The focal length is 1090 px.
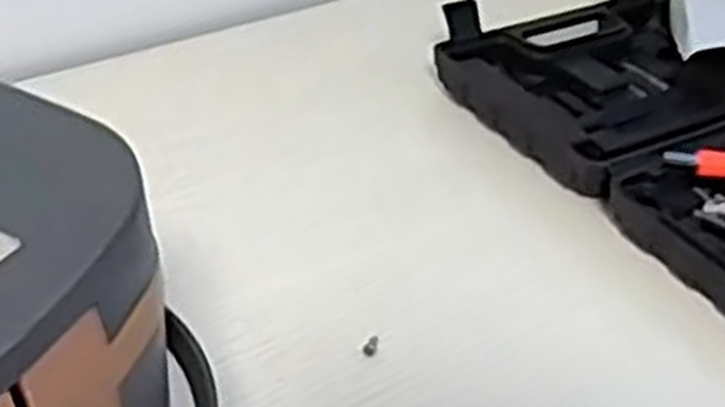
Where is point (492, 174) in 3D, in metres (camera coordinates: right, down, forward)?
(0.080, -0.018, 0.669)

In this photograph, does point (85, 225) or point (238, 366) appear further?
point (238, 366)

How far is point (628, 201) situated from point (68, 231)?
0.371 metres

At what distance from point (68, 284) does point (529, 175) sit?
1.372 feet

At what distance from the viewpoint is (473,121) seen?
0.706m

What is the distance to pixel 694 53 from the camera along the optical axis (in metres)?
0.730

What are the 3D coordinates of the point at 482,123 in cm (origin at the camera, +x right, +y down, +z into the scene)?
(7.8, -5.2, 70.3)

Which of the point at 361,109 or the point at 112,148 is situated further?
the point at 361,109

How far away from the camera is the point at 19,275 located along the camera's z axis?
0.282 m

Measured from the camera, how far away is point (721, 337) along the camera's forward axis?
0.552 m

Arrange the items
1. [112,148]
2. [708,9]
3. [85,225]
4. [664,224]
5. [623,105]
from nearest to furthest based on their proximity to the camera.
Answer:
[85,225] → [112,148] → [664,224] → [623,105] → [708,9]

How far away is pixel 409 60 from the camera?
0.771 meters

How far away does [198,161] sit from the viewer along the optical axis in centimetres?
66.1

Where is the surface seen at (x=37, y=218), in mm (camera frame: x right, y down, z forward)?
(-87, 4, 299)

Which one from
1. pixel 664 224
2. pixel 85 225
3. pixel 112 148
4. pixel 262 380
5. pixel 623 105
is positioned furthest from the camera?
pixel 623 105

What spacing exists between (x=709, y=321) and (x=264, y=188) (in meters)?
0.258

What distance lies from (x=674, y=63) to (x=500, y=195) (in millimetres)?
196

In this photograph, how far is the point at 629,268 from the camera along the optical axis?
59.6 cm

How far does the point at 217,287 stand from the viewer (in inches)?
22.03

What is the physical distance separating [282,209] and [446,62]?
163mm

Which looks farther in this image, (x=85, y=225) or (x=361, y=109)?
(x=361, y=109)

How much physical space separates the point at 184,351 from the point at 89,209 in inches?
4.04

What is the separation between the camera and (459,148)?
69.0cm
